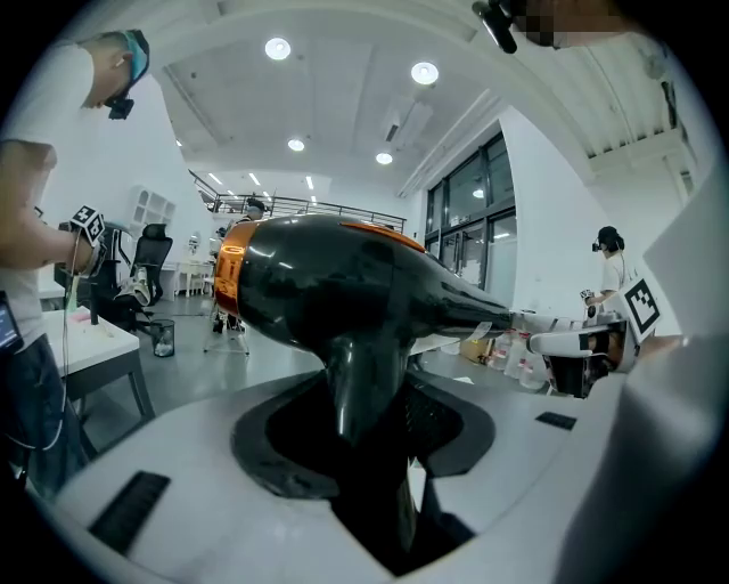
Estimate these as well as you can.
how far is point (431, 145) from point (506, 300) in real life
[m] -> 4.98
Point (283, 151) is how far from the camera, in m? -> 4.96
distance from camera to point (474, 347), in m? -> 1.93
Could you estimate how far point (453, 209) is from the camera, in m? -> 4.25
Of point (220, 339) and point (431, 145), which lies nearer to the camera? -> point (220, 339)
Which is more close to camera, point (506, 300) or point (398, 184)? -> point (506, 300)
